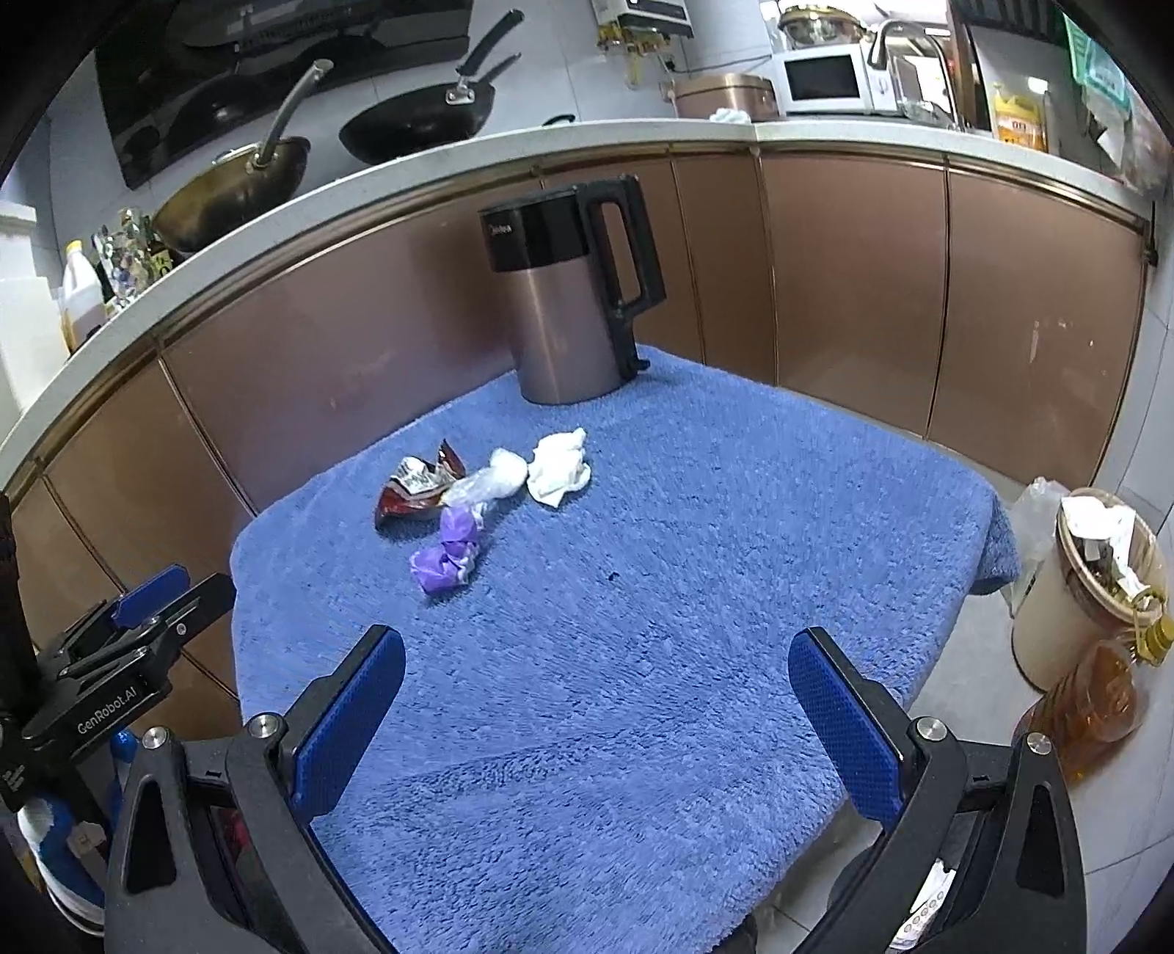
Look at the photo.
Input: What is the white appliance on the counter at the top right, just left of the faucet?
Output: A microwave oven
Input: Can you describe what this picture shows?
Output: A gripper's two blue-padded jaws reach over a blue cloth holding crumpled wrappers, tissue and an electric kettle, in a kitchen with brown cabinets, pans on the counter and a full trash bin on the floor.
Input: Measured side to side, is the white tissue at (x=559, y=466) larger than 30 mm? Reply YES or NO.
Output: YES
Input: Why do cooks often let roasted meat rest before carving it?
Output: Resting helps the meat hold on to its juices so that less liquid runs out when it is cut.
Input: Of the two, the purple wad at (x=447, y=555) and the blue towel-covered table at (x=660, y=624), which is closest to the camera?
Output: the blue towel-covered table
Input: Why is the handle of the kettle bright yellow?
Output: The kettle's handle is actually black, not yellow.
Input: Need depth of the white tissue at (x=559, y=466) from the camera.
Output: 387 mm
